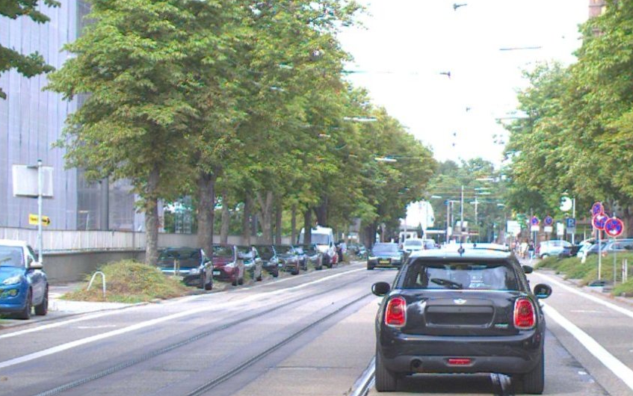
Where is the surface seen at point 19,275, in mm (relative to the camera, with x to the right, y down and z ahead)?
(-5581, 1447, 48281)

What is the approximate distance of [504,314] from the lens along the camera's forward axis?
24.5 m

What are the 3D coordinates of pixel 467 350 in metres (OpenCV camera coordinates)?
(1.45, 1.45, 24.52)

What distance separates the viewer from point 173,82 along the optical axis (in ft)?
239

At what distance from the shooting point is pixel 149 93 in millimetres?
72738

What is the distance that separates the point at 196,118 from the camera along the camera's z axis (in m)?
72.7

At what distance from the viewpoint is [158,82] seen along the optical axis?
238ft

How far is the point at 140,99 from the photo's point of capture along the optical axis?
73777mm

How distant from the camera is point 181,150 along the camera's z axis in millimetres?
74271

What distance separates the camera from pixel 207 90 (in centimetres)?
7328

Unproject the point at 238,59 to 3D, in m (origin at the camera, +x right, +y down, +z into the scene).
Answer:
(-2.29, -4.06, 76.03)

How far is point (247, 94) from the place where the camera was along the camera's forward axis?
74567 millimetres
